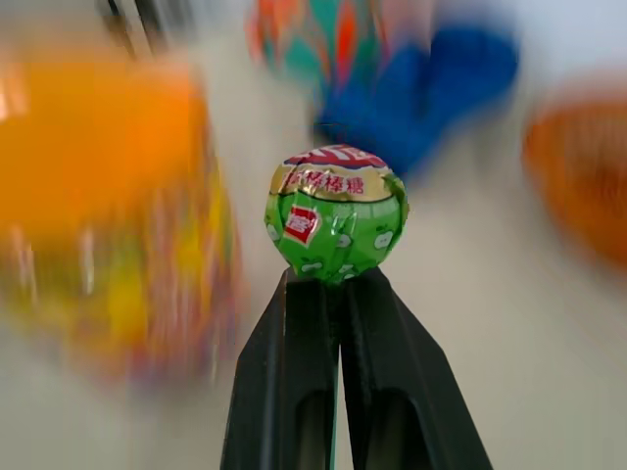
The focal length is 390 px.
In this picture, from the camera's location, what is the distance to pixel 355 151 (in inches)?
3.18

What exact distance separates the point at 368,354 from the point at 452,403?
14 mm

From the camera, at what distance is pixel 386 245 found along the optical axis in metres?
0.074

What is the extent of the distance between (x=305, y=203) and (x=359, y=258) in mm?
14

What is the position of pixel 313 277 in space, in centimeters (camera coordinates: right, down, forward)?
(0.1, 0.8, 7.5)

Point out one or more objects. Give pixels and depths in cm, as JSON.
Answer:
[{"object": "green lollipop", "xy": [335, 226], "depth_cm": 6.8}]

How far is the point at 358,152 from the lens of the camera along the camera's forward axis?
0.267 feet

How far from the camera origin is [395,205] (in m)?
0.073

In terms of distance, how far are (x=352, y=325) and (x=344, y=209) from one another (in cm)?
2.0

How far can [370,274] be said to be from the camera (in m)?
0.079

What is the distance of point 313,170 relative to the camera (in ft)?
0.240

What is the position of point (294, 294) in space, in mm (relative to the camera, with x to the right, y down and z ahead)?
(-2, 11, 73)

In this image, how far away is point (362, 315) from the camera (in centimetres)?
6.7

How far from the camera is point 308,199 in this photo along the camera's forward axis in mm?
69
